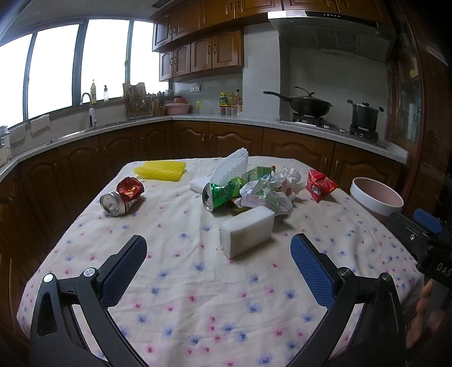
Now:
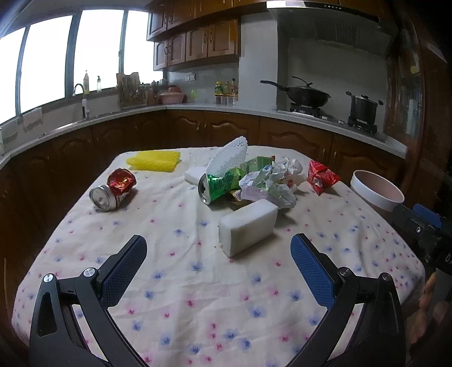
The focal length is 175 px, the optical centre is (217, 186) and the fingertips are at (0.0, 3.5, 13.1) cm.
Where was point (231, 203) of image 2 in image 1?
[232, 210]
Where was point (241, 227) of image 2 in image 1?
[240, 230]
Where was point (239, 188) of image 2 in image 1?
[240, 196]
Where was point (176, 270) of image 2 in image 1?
[180, 269]
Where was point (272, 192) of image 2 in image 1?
[269, 199]
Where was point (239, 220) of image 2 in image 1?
[238, 224]
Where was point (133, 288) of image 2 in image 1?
[140, 285]
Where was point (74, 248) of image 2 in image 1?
[84, 248]
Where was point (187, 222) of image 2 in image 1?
[191, 227]
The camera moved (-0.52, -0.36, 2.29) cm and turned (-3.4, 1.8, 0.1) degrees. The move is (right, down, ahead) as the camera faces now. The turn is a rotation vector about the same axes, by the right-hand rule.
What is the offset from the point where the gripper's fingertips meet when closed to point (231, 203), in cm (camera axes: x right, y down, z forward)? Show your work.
Same point in image 1: (232, 210)
Lens distortion: small
Without the rotation = (232, 210) rotated by (3.4, -1.8, -0.1) degrees = (226, 199)
Shift in x = 226 - 231 = -5 px, too small to triangulate
Depth by eye ≈ 31.1 cm
Right of the camera = (x - centre x) · depth / focal length = (231 - 217) · 31.1 / 175 = 2.5 cm
Down from the camera = (y - centre y) · depth / focal length = (203 - 186) · 31.1 / 175 = 3.0 cm
Offset = (right, down, depth) - fingertips = (2.5, 3.0, 31.1) - (0.0, 3.5, 13.1) = (2.5, -0.5, 18.0) cm
Is that point where the fingertips would close? no
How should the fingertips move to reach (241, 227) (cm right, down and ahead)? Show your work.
Same point in image 1: (240, 230)
Lens distortion: small
Without the rotation = (240, 230) rotated by (3.4, -1.8, -0.1) degrees = (234, 219)
Shift in y = 219 - 227 = -8 px, too small to triangulate
Depth by eye ≈ 18.9 cm
Right of the camera ≈ 2.6 cm
Down from the camera ≈ 4.6 cm
Offset = (right, down, depth) - fingertips = (2.6, 4.6, 18.9) - (0.0, 3.5, 13.1) = (2.6, 1.1, 5.8) cm
Is that point where the fingertips would close? no
